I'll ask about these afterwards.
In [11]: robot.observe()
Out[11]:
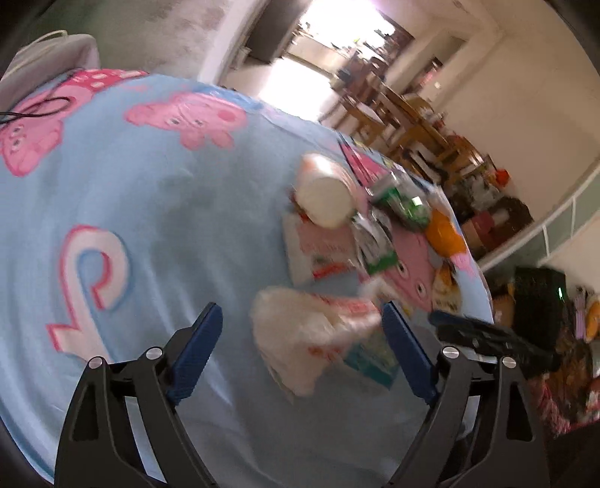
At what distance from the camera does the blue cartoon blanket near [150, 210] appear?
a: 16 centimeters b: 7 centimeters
a: 16 centimeters
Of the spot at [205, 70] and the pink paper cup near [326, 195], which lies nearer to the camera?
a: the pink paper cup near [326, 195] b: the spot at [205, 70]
a: the pink paper cup near [326, 195]
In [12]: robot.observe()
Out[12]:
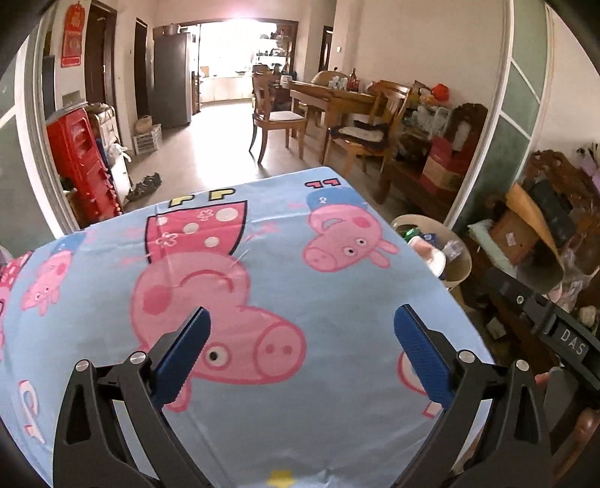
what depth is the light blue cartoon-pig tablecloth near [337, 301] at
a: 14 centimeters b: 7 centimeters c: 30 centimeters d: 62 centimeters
c: 30 centimeters
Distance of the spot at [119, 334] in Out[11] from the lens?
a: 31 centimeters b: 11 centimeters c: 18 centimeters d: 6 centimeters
b: 11 centimeters
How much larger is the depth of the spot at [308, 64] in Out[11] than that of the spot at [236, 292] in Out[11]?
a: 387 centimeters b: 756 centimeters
a: 387 centimeters
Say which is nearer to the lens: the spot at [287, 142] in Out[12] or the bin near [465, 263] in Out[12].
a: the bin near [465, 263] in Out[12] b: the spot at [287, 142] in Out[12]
a: the bin near [465, 263] in Out[12]
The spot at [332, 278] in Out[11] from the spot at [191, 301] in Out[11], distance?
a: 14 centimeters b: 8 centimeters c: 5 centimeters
a: 14 centimeters
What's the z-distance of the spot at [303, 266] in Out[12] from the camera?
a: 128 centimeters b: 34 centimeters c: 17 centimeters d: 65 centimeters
b: 34 centimeters
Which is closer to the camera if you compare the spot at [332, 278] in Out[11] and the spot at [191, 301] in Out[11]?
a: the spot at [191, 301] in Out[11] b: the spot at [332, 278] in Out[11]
a: the spot at [191, 301] in Out[11]
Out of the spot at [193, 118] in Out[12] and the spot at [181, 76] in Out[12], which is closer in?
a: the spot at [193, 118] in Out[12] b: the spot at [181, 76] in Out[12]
b: the spot at [181, 76] in Out[12]
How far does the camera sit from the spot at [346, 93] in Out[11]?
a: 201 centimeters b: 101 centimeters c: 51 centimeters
a: 201 centimeters
